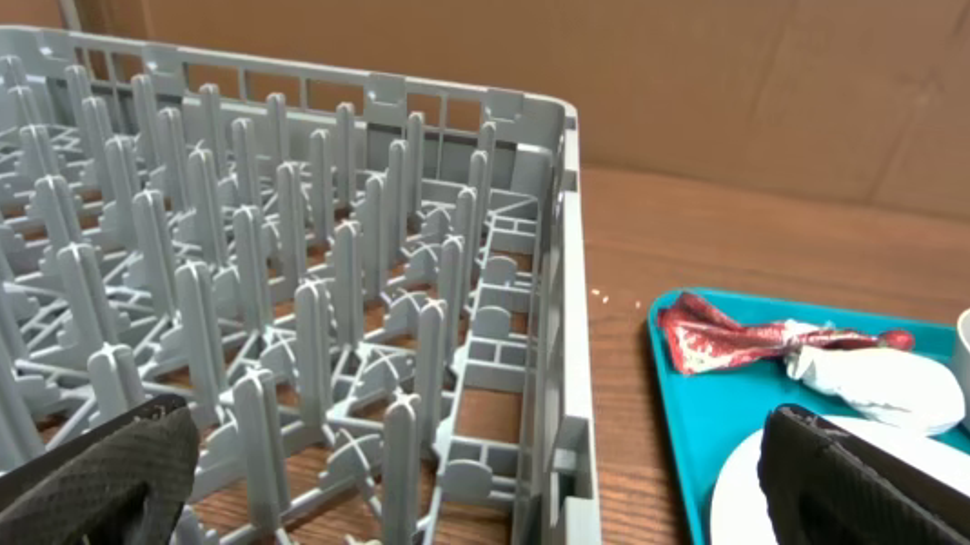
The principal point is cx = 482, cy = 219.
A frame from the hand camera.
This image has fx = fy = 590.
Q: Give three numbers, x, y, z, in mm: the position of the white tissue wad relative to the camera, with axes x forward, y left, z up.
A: 316, -226, -91
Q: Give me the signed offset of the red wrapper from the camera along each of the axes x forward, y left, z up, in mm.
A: 356, -139, -75
